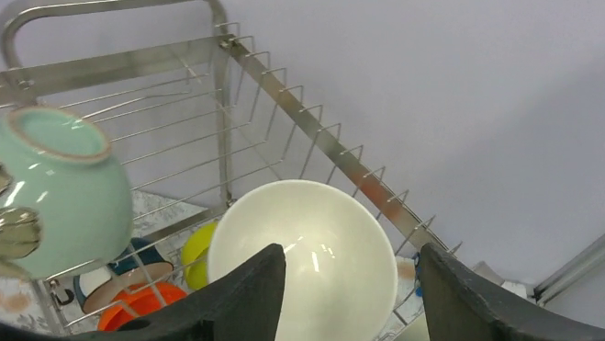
Is the pale green floral bowl at pixel (45, 188) right of the gripper or left of it? Tell me briefly.
=> Looks like left.
Is the white bowl at pixel (299, 214) right of the gripper or left of it? Tell me briefly.
=> Looks like left.
Determine if the end effector, advanced 15 cm along its pointing direction, would still be short of the pale green floral bowl at pixel (45, 188).
=> No.
